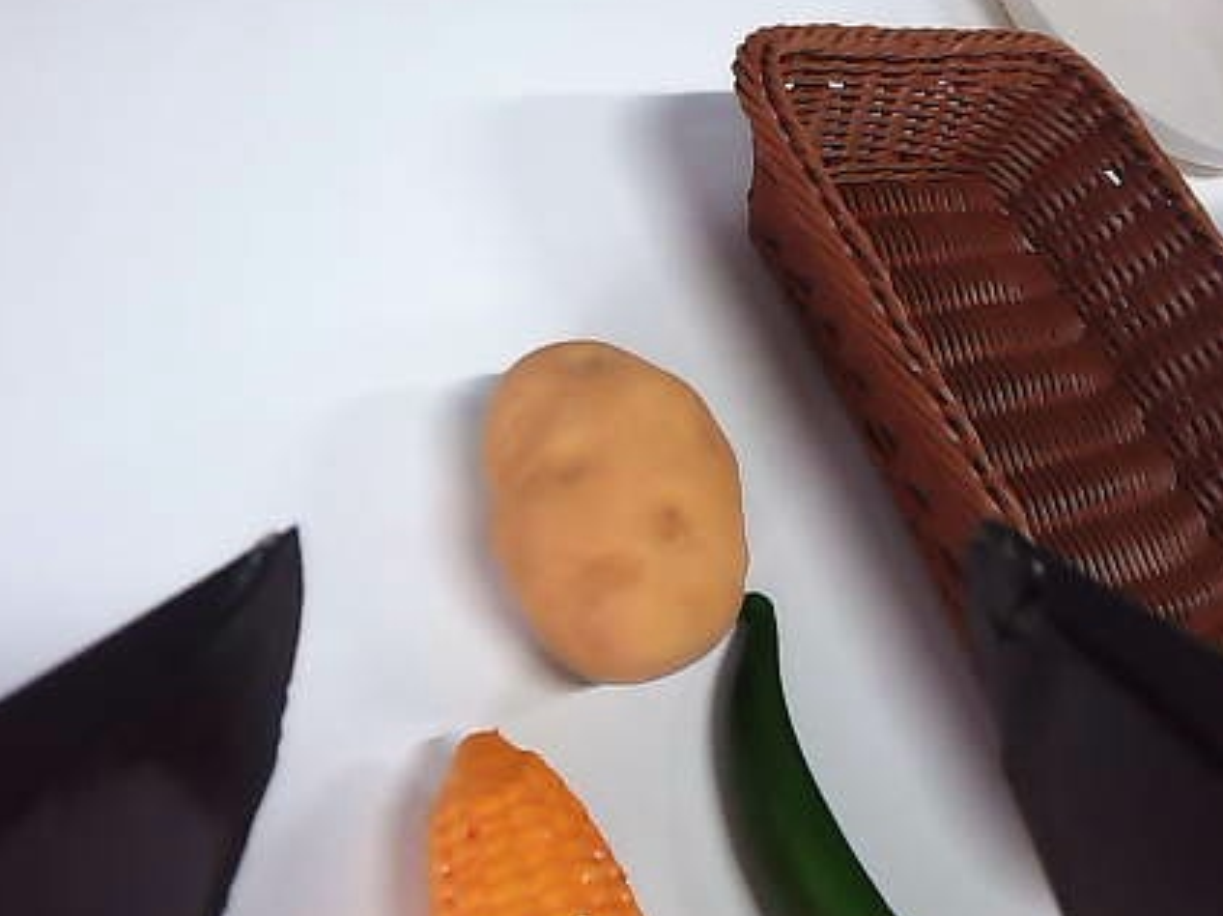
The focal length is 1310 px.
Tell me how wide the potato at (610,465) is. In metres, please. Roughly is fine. 0.06 meters
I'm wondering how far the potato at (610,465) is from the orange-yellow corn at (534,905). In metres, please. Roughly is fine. 0.10 meters
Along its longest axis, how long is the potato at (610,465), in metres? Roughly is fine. 0.09 meters
